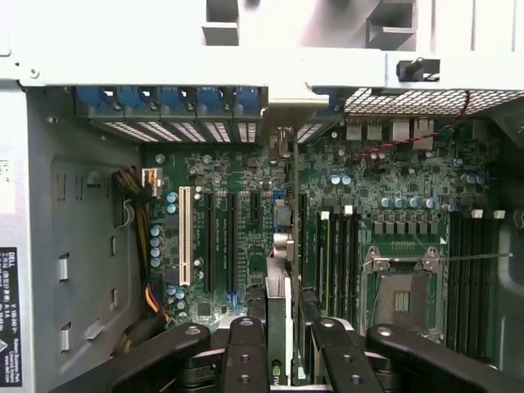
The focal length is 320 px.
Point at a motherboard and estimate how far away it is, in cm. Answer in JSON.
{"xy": [390, 214], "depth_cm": 29.4}
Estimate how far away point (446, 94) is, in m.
0.20
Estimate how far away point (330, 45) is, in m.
0.30
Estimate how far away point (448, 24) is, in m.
0.31
